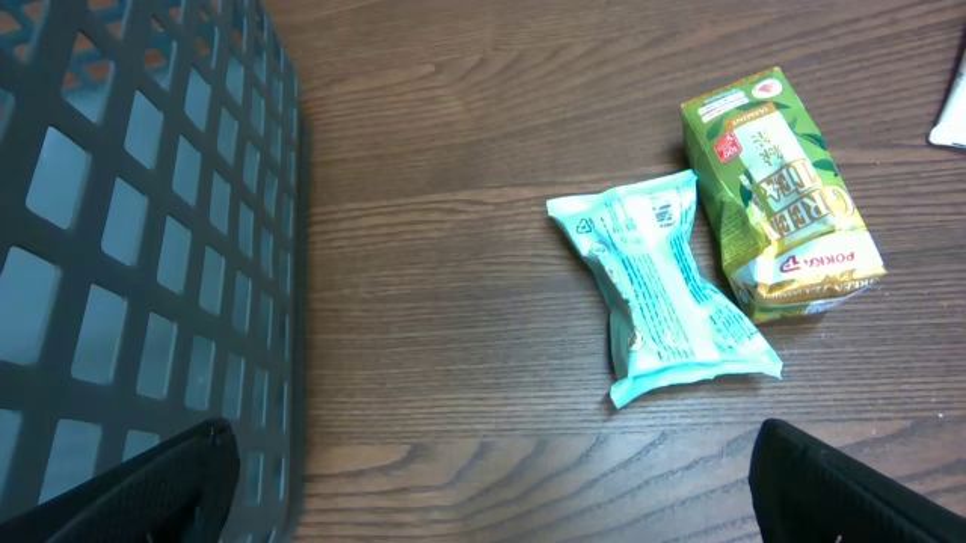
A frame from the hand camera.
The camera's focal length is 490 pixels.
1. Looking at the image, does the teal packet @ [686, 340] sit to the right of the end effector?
Yes.
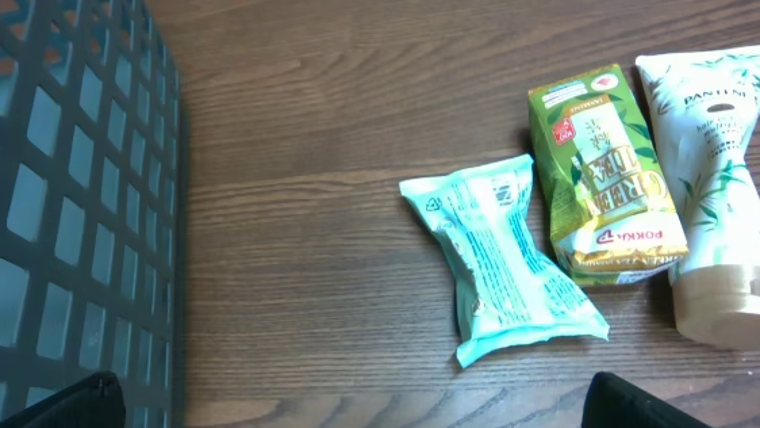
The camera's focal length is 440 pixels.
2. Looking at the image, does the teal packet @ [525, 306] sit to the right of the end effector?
Yes.
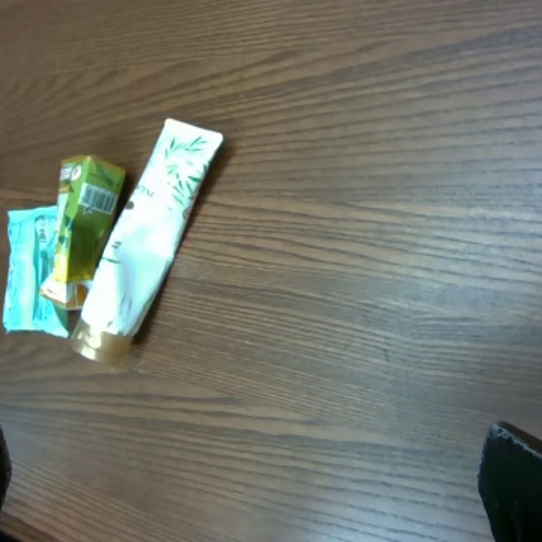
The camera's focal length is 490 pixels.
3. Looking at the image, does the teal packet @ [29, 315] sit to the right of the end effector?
No.
